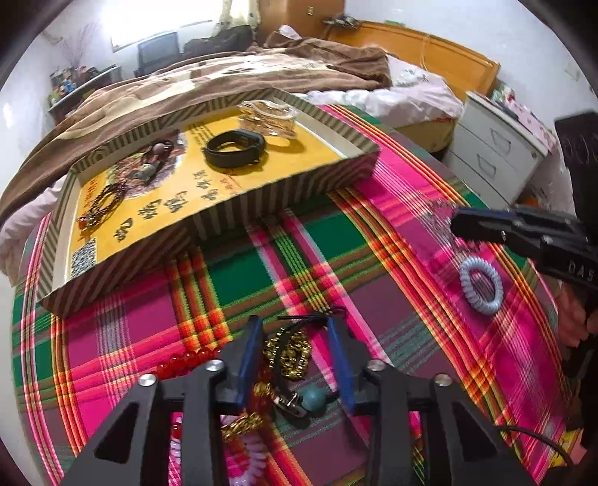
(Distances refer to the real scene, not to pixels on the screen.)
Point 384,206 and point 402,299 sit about 3.5 in from each other.
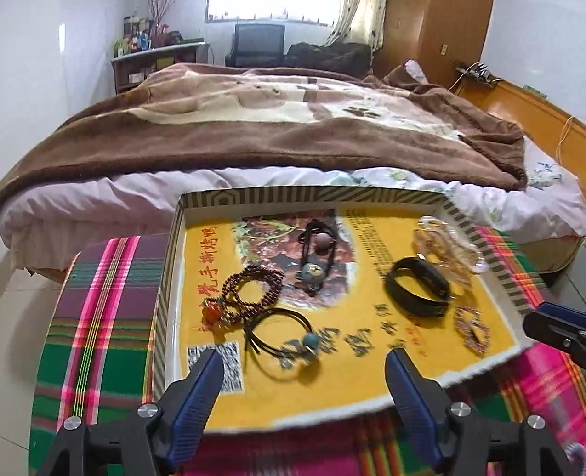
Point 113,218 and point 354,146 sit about 20.9 in from each other.
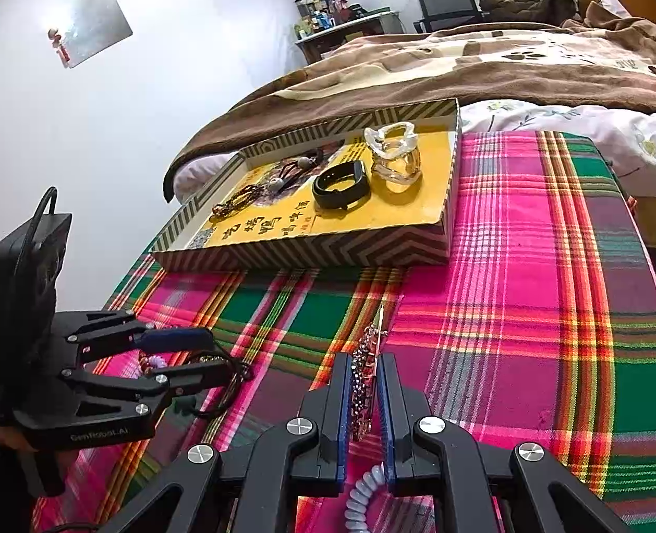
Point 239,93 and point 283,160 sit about 66.5 in from each other.
